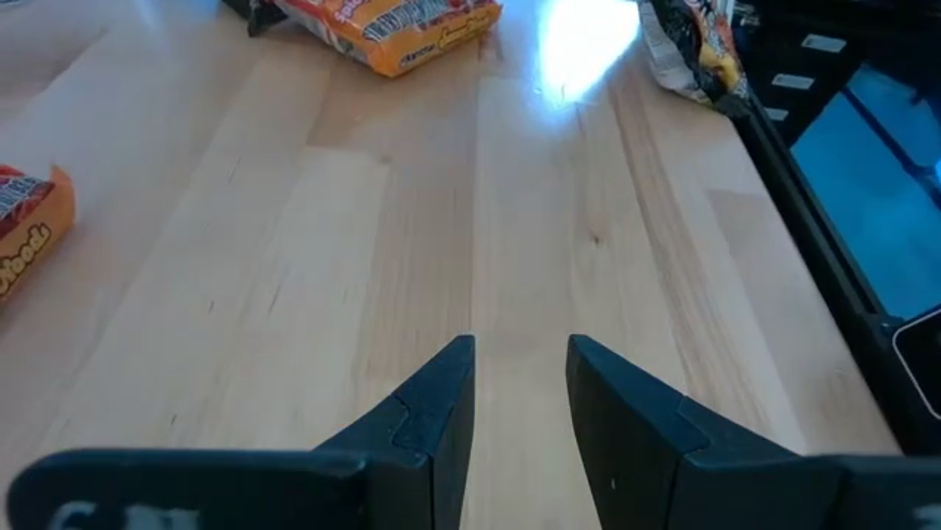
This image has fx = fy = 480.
the red Maruchan packet located at column 37, row 200 camera distance: 0.182 m.
claw alignment to the red Maruchan packet located at column 37, row 200: Left: 0.179 m and up: 0.018 m.
